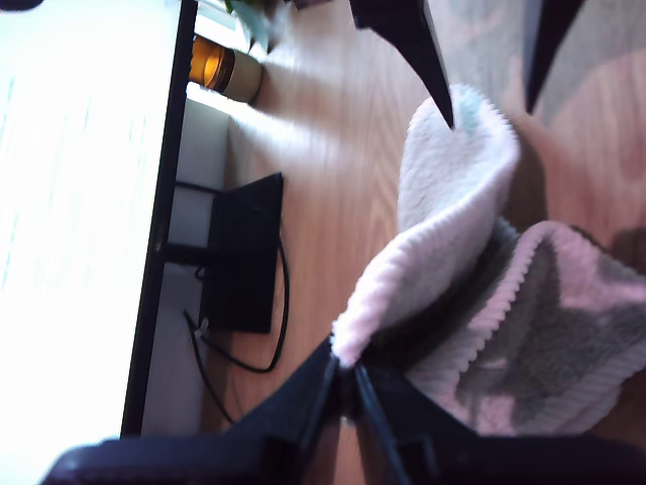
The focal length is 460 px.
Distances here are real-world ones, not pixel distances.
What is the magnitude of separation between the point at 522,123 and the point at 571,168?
46 mm

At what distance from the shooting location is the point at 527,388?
23.9 centimetres

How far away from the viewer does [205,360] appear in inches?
23.26

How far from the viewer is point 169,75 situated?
48.4cm

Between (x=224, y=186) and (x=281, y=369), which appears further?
(x=224, y=186)

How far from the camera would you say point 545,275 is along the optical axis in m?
0.243

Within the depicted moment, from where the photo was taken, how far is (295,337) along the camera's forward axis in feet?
1.450

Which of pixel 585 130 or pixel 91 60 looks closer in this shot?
pixel 585 130

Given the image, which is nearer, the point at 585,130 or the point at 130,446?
the point at 130,446

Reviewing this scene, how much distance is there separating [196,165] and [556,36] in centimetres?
50.8

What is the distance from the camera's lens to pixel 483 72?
31.5 cm

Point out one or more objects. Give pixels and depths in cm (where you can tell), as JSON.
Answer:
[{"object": "amber jar", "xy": [217, 66], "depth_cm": 56.4}, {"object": "towel", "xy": [454, 202]}, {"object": "black stand", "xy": [237, 254], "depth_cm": 54.9}]

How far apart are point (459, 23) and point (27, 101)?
1.223 ft

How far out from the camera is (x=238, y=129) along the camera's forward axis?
629 millimetres

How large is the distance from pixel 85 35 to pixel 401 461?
50.3cm

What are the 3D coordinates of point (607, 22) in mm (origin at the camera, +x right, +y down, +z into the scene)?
(153, -125, 253)

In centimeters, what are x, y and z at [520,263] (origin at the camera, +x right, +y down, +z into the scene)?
(9.9, 0.8, 23.9)

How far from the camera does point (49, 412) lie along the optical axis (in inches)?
15.53
